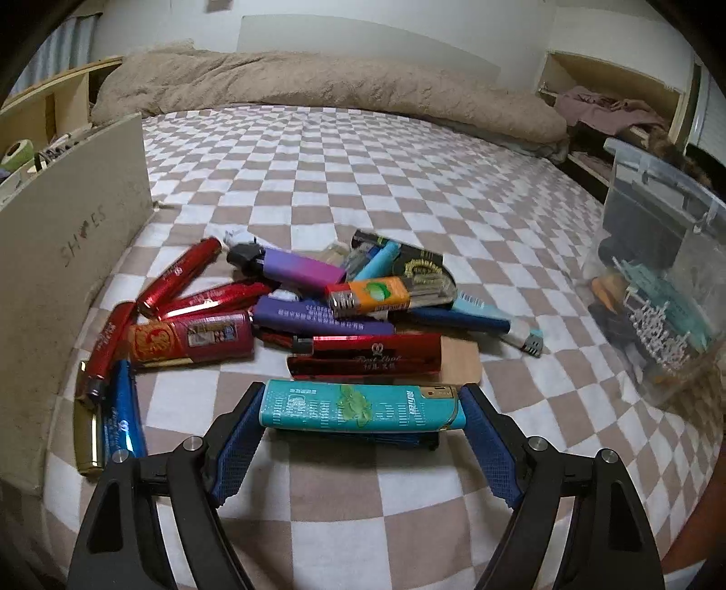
The teal lighter at (364, 406) from the spot at (603, 365), distance? Spell it out. two hundred thirty-six millimetres
Give the range difference of the spot at (603, 365) relative to the teal lighter at (364, 406). Spell it out. eighty-four millimetres
Tell me the distance between the camera and the spot at (262, 367). Spell it out. one hundred forty-three millimetres
Camera-to-spot at (365, 494) range? Spell it out. one hundred six millimetres
